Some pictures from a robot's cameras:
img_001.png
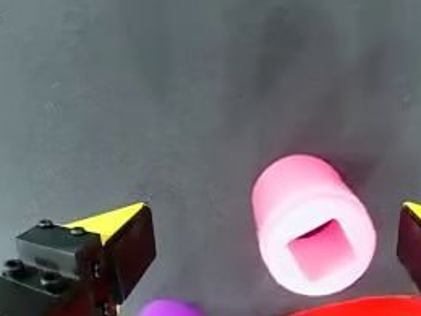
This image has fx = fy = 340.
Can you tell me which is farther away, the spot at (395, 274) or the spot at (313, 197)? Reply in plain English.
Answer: the spot at (395, 274)
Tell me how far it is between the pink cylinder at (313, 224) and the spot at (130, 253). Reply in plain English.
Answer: Best guess: 5.3 centimetres.
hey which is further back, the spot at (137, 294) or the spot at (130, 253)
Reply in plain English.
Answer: That's the spot at (137, 294).
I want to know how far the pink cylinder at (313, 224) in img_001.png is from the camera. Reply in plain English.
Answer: The pink cylinder at (313, 224) in img_001.png sits about 9.0 centimetres away.
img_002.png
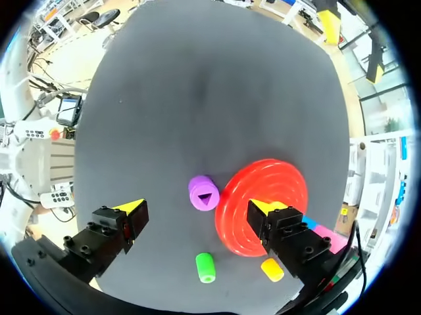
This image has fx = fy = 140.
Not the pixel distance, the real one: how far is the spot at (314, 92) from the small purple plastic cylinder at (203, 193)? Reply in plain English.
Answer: Just about 31.4 centimetres.
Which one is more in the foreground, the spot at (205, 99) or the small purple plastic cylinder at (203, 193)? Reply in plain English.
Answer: The small purple plastic cylinder at (203, 193), I think.
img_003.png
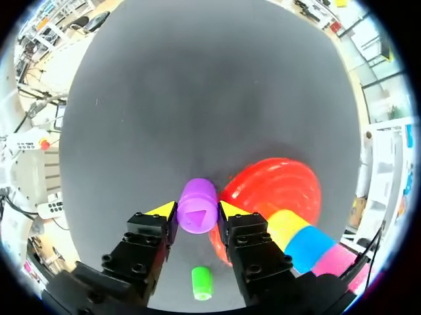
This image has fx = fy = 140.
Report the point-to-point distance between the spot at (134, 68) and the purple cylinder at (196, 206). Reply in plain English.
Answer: It comes to 18.7 centimetres.
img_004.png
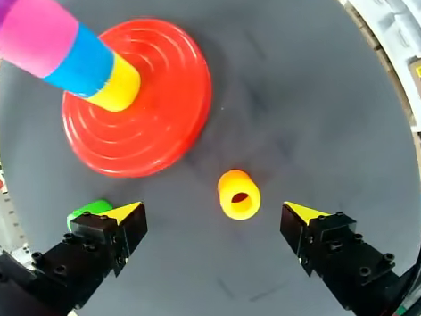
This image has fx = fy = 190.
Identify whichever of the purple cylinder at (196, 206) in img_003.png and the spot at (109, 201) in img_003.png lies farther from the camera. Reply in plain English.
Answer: The spot at (109, 201) in img_003.png is further away.
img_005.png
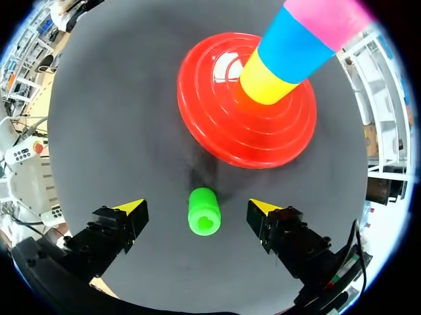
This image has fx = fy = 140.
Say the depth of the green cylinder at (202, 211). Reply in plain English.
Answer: Around 8.6 centimetres.
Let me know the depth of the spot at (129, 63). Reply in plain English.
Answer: Roughly 14.0 centimetres from the viewpoint.
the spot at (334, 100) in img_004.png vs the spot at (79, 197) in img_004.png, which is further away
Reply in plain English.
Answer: I think the spot at (79, 197) in img_004.png.
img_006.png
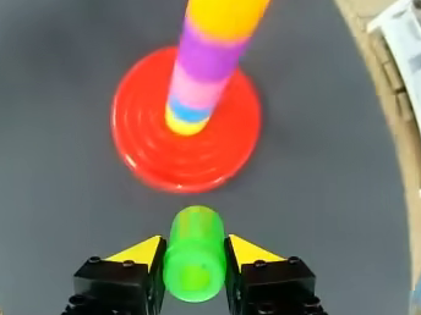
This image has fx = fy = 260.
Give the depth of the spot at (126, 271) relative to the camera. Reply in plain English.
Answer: It's about 8.1 centimetres away.
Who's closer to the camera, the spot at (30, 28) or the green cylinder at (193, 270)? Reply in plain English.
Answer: The green cylinder at (193, 270) is nearer the lens.
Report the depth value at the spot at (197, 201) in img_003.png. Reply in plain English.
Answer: That's 8.5 centimetres.
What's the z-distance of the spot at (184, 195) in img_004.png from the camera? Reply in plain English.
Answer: I'd estimate 17.8 centimetres.
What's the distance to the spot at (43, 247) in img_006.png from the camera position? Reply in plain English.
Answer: Its depth is about 26.6 centimetres.
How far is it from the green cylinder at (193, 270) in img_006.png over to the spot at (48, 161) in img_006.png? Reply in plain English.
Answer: It's about 26.8 centimetres.
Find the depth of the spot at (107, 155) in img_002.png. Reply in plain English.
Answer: Roughly 18.1 centimetres.
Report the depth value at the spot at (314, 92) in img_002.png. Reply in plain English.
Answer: 21.1 centimetres from the camera.
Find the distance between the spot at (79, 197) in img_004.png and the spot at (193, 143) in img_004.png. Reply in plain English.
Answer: Approximately 16.0 centimetres.
